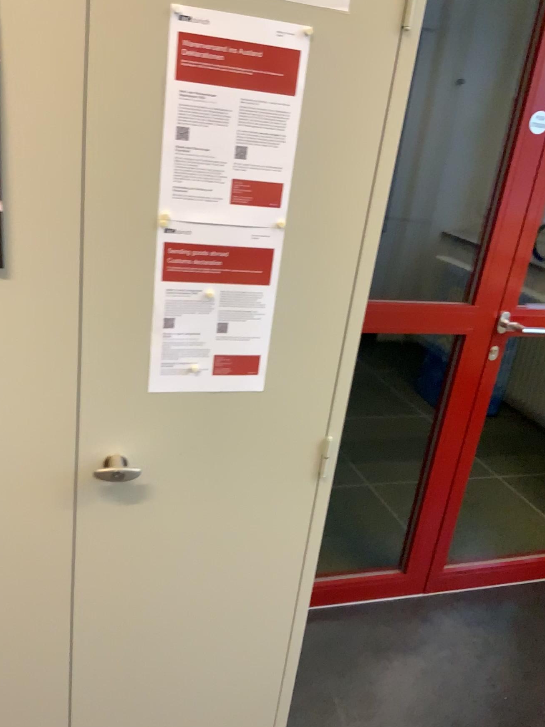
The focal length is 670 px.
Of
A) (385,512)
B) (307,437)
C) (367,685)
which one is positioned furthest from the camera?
(385,512)

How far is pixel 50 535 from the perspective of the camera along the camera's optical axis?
3.95ft

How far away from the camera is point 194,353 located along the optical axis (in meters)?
1.16

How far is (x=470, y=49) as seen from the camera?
15.0ft

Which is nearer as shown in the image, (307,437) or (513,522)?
(307,437)

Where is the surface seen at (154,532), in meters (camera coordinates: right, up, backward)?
(-0.23, -0.32, -1.27)

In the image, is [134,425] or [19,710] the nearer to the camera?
[134,425]

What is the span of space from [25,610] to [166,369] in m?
0.55

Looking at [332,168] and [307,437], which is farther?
[307,437]

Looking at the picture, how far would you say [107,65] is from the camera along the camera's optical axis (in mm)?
941

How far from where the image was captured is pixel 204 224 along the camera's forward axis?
1.07 m

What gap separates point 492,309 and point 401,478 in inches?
53.2

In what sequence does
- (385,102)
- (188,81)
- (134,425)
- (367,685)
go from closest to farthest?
(188,81)
(385,102)
(134,425)
(367,685)

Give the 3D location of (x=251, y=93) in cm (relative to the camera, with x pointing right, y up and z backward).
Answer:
(-3, 41, -101)

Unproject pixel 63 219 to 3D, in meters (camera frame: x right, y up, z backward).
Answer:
(-0.31, 0.22, -1.00)

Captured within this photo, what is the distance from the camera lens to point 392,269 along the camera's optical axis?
4.67 m

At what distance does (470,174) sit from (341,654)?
3.58 meters

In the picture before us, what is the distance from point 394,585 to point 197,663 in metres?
1.11

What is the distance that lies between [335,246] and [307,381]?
253mm

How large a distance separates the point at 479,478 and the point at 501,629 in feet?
3.75

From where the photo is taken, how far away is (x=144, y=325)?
1.10 metres

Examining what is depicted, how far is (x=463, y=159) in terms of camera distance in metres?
4.70

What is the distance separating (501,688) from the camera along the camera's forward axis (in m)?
2.08
